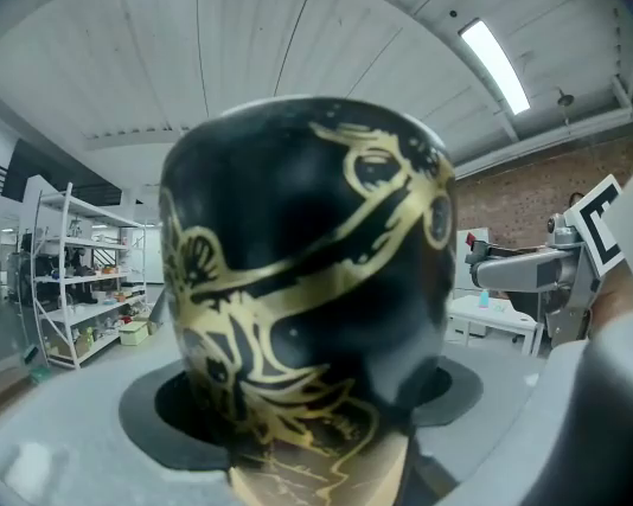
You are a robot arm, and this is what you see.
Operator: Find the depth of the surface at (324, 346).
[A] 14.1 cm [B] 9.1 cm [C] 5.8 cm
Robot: C
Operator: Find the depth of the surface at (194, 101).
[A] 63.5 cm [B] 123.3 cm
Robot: B
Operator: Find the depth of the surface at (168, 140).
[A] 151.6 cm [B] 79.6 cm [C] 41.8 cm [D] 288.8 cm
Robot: A
